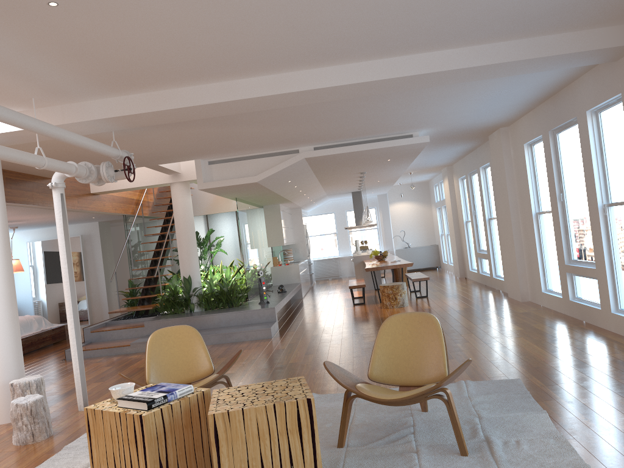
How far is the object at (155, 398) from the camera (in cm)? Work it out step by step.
Edge pixels: (123, 407), (187, 384)
True size: about 39.7 cm
Size in pixels = sqrt((187 - 123)^2 + (407 - 384)^2) = 68 px
Focal length: about 540 px
Distance from the camera = focal length * true size / size in pixels = 540 * 39.7 / 68 = 315.3 cm
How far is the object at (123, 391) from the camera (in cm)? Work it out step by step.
Edge pixels: (111, 393), (135, 383)
True size: about 15.6 cm
Size in pixels = sqrt((135 - 111)^2 + (393 - 383)^2) = 26 px
Distance from the camera = focal length * true size / size in pixels = 540 * 15.6 / 26 = 324.0 cm
